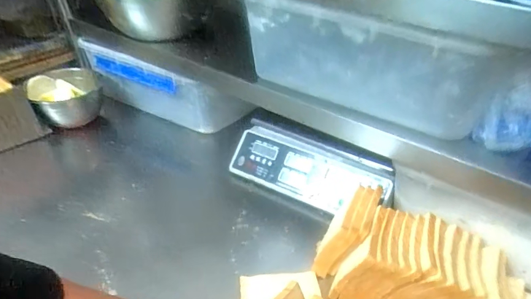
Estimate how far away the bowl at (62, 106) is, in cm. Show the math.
Edge pixels: (26, 96), (101, 96)
Physical size ≈ 18.1 cm
Size in pixels = 101 - 26 = 75 px
Focal length ≈ 400 px
Distance from the camera = focal length · physical size / size in pixels = 400 · 18.1 / 75 = 96.5 cm
